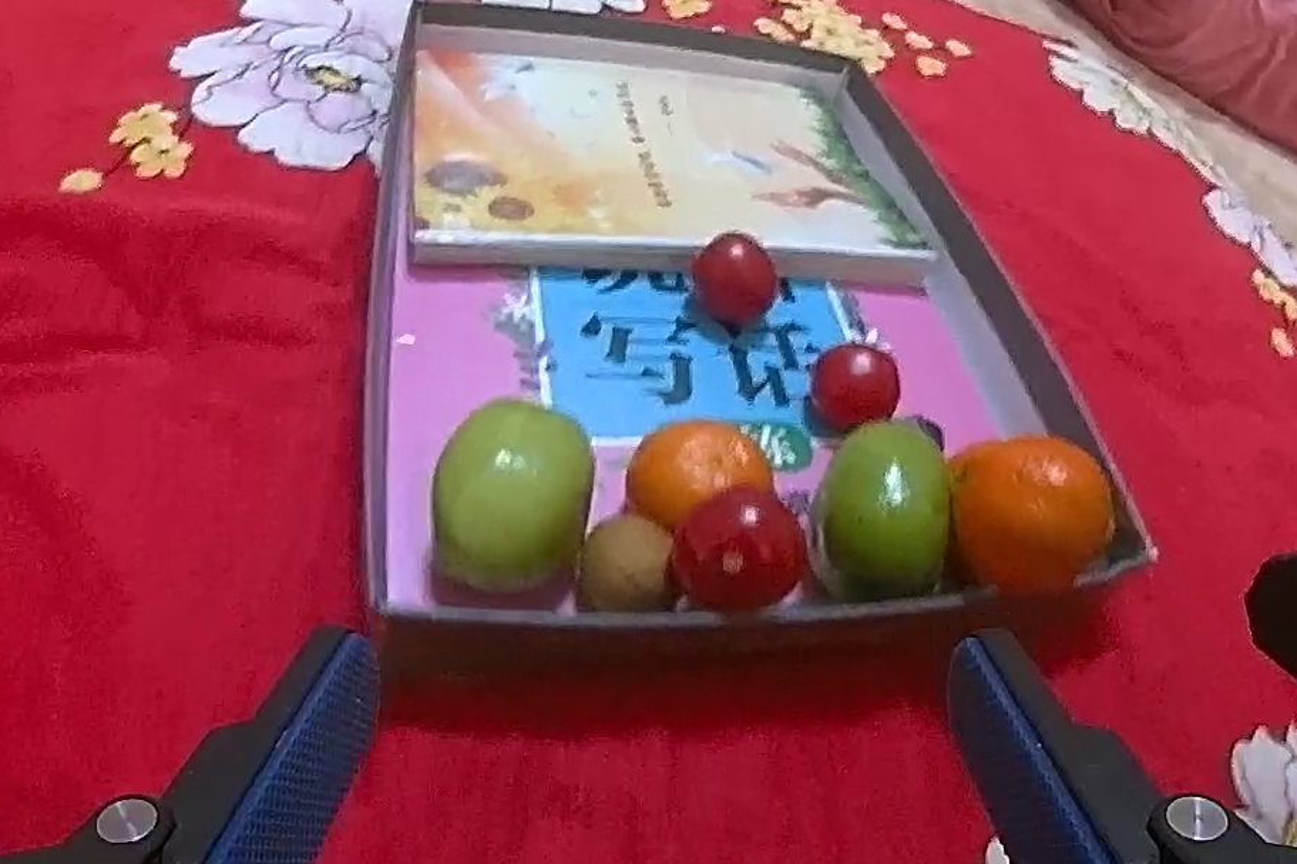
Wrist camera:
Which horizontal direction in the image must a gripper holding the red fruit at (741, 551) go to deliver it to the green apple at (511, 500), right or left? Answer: left
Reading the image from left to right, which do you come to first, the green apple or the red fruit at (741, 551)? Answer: the green apple
